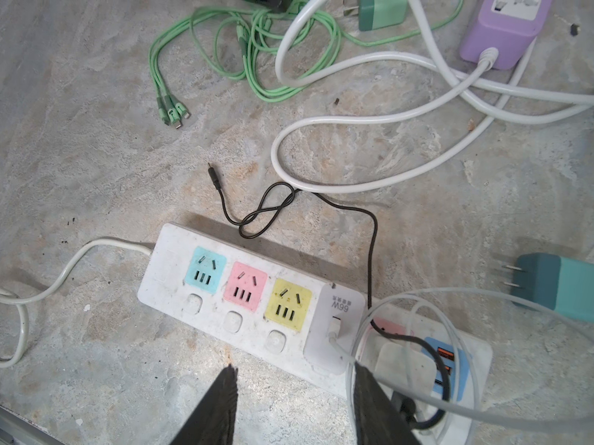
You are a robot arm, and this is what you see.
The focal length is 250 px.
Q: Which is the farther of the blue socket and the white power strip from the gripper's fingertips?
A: The white power strip.
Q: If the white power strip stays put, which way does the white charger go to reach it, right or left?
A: Left.
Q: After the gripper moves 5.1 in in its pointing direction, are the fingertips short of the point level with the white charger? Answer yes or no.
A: No.
